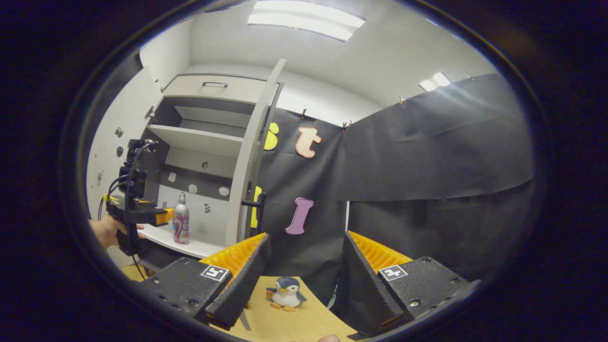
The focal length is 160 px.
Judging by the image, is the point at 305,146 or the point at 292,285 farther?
the point at 305,146

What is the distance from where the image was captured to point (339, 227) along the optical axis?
1.031 m

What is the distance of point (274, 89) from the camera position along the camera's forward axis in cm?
55.6

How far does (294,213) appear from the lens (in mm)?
991

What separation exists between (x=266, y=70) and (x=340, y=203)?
7.385 feet

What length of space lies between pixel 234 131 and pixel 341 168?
32.13 inches

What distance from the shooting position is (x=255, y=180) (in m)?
0.434

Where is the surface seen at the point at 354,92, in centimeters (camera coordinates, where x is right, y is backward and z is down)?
(93.3, -235.6, -165.4)

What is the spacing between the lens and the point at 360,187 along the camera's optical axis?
91.9 cm

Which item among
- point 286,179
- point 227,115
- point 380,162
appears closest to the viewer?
point 227,115

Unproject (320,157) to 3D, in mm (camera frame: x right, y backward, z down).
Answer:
(130, -1156, -114)

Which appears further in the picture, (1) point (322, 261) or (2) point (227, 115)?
(1) point (322, 261)

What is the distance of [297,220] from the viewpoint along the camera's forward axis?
98.2 centimetres

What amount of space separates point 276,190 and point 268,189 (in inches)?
2.04

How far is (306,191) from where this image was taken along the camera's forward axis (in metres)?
1.043

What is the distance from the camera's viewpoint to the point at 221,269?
6.4 cm

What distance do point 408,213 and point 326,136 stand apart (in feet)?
2.955
